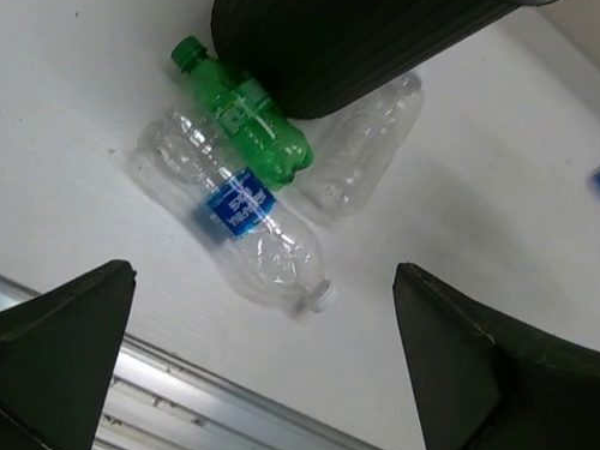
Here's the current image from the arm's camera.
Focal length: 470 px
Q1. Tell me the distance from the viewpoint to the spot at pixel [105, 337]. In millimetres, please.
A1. Relative to the camera, the spot at pixel [105, 337] sits at a depth of 126 mm.

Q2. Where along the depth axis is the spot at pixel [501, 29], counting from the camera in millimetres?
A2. From where the picture was taken, the spot at pixel [501, 29] is about 695 mm away.

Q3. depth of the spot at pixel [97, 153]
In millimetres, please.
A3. The camera depth at the spot at pixel [97, 153] is 400 mm.

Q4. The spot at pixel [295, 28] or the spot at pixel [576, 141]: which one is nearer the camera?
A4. Between the spot at pixel [295, 28] and the spot at pixel [576, 141], the one more in the foreground is the spot at pixel [295, 28].

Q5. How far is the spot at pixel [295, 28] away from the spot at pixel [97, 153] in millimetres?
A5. Straight-line distance, the spot at pixel [295, 28] to the spot at pixel [97, 153]: 198 mm.

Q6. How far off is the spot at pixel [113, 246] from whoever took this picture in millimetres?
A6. The spot at pixel [113, 246] lies at roughly 392 mm from the camera.

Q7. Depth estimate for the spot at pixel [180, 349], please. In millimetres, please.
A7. The spot at pixel [180, 349] is at a depth of 404 mm.

